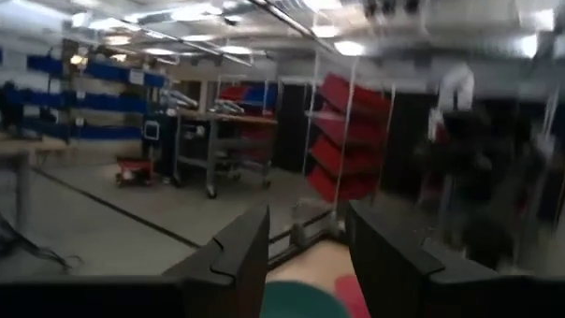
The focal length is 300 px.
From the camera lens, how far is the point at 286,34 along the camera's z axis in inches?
186.91

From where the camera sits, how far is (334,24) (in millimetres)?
4191

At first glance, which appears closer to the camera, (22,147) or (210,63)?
(22,147)

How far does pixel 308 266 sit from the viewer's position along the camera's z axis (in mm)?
667

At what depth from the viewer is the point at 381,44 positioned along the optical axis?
4.24 metres

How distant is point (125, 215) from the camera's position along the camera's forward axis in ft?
8.96

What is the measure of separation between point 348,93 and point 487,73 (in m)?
2.31

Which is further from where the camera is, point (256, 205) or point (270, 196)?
point (270, 196)

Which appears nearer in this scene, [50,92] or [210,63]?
[50,92]

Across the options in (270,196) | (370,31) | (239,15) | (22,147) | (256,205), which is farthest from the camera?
(239,15)

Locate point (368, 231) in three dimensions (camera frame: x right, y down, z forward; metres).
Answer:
(0.025, 0.021, 0.086)

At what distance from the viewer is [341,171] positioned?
2.94 metres

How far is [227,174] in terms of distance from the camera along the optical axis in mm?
4319

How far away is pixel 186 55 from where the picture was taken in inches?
211.76

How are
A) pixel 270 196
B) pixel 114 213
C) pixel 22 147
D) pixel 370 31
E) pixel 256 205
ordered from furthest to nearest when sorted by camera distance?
pixel 370 31 > pixel 270 196 > pixel 256 205 > pixel 114 213 > pixel 22 147

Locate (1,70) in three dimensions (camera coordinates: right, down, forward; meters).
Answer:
(-3.454, -1.086, 3.711)

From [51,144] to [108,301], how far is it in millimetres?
2397

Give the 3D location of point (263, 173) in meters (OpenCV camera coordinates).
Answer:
(-0.273, 0.207, 4.332)

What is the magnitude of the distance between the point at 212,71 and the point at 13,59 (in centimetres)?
264.3

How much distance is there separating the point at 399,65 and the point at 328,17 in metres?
1.19

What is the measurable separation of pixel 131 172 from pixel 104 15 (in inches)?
110.20

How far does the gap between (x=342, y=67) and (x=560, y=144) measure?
258.5 centimetres

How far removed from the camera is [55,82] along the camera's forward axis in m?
3.97
